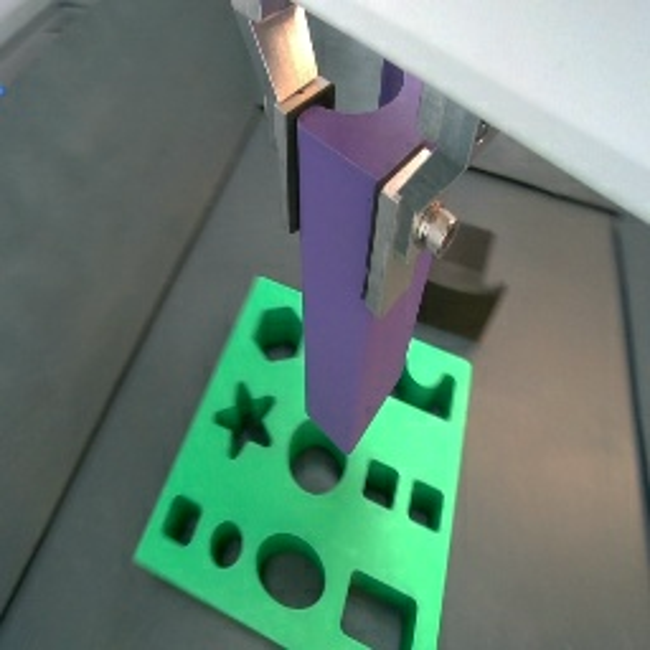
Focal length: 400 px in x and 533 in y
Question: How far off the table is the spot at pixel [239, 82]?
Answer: 3.6 cm

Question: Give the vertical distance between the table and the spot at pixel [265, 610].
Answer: 4.9 cm

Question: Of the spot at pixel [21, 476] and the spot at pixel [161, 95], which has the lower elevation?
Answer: the spot at pixel [21, 476]

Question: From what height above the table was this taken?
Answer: 38.1 cm

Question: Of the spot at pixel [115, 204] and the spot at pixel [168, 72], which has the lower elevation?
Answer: the spot at pixel [115, 204]

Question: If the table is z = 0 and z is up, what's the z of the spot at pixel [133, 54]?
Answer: 12.7 cm

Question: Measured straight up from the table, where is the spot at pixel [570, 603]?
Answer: 0.0 cm

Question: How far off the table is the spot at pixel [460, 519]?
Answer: 0.0 cm

